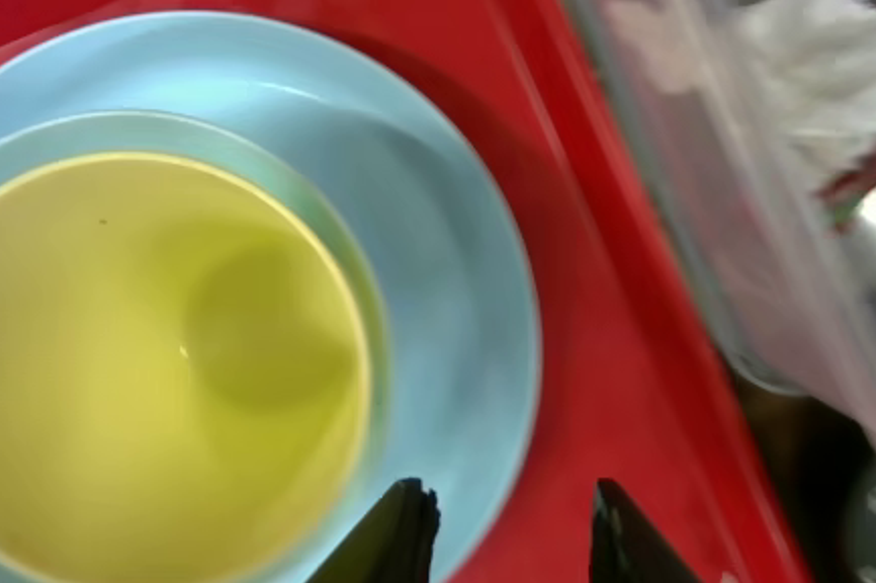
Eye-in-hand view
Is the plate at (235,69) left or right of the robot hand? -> Left
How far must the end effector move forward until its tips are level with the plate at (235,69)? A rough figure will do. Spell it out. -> Twelve centimetres
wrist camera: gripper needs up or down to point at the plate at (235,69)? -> Up
